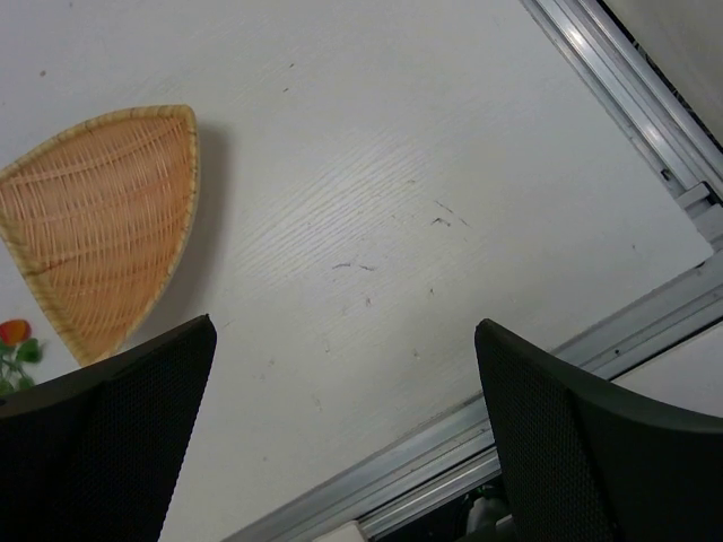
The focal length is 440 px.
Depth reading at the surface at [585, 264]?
32.1 cm
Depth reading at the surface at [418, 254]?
34.8 cm
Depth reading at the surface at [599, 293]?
31.8 cm
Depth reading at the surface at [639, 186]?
31.4 cm
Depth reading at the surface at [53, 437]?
7.3 cm
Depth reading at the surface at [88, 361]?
33.7 cm
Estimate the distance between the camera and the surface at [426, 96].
35.0 cm
